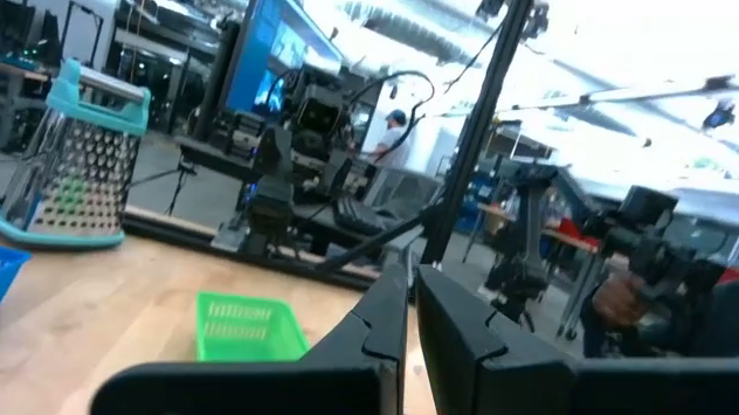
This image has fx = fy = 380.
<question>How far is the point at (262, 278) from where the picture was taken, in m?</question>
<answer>0.695 meters</answer>
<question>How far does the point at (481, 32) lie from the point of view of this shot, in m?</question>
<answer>4.501 meters</answer>
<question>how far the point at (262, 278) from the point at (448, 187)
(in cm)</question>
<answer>41.9 centimeters</answer>
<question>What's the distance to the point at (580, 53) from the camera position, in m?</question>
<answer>4.044 meters</answer>
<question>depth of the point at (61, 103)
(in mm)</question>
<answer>502 millimeters</answer>
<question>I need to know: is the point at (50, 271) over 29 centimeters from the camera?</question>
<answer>Yes</answer>
